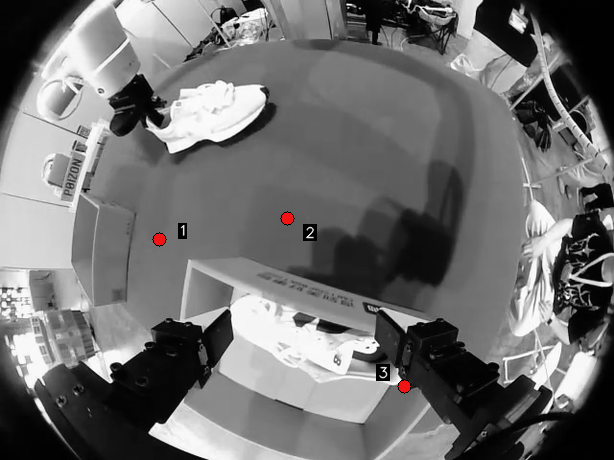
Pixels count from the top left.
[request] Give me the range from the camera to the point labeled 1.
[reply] 42.3 centimetres.
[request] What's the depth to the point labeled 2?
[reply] 36.1 centimetres.
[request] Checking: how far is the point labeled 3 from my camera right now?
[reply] 24.6 centimetres.
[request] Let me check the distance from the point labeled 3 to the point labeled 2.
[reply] 37.5 centimetres.
